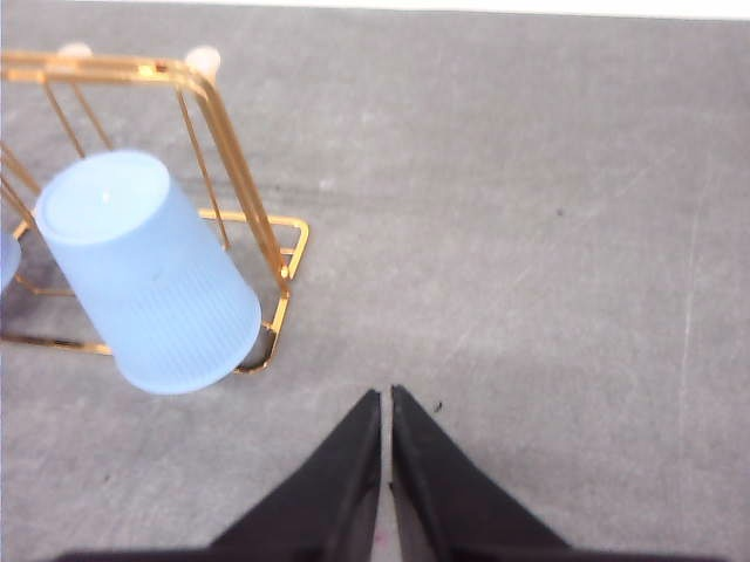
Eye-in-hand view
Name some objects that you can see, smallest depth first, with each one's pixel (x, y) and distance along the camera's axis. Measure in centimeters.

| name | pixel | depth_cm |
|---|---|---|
| light blue plastic cup | [175, 313] | 24.5 |
| light blue plastic cup | [9, 248] | 34.2 |
| gold wire cup rack | [281, 240] | 40.0 |

